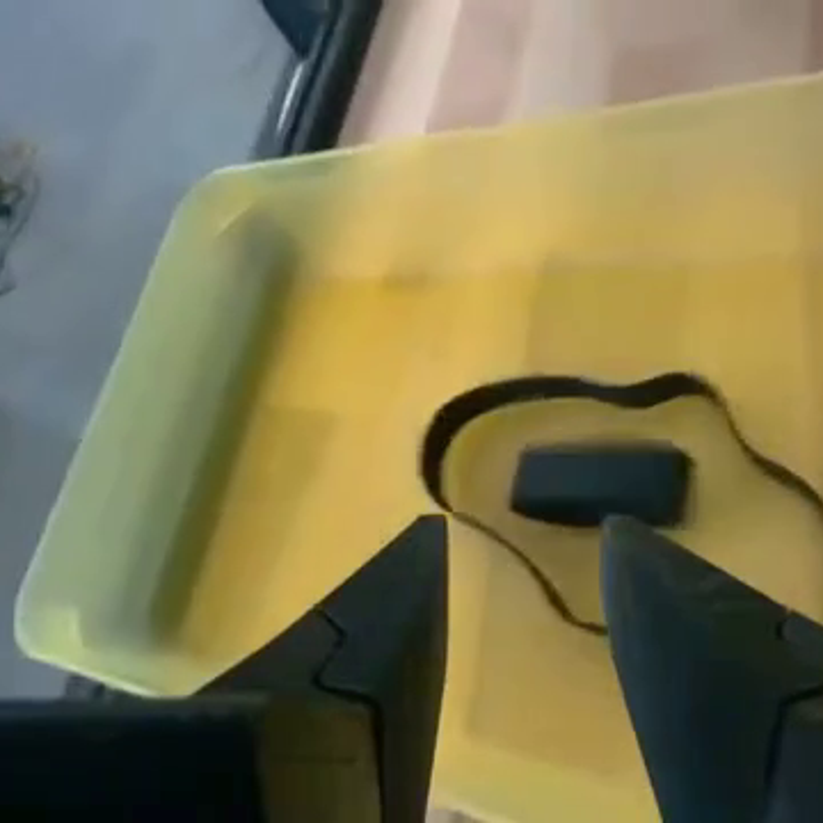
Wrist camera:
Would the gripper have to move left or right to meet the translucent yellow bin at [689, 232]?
right

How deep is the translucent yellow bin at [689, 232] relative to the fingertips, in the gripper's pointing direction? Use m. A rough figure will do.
0.16 m

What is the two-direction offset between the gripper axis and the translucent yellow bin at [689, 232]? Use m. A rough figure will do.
right: 0.07 m / up: 0.03 m

